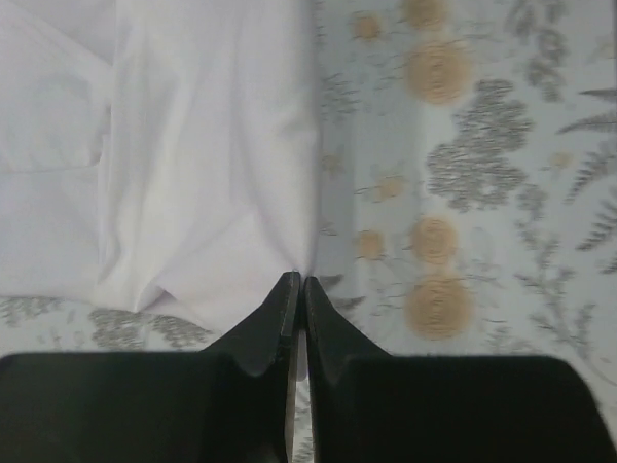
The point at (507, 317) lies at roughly 24 cm from the camera.
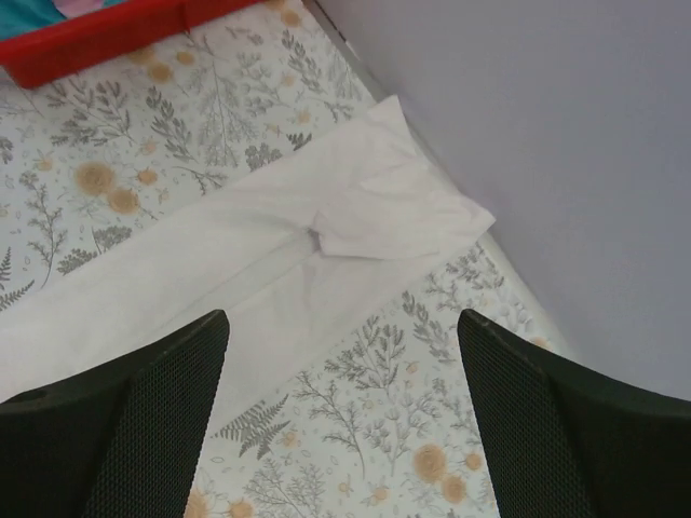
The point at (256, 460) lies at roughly 44 cm from the camera.
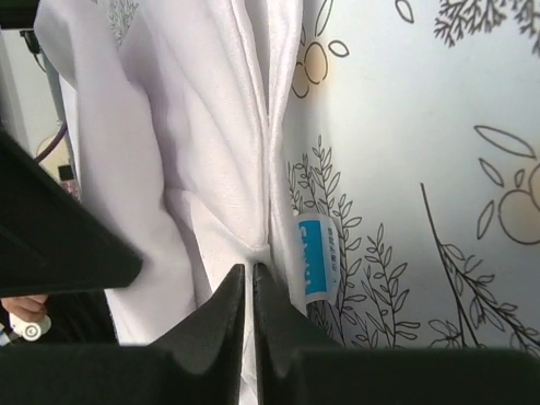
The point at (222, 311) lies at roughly 10 cm from the camera.
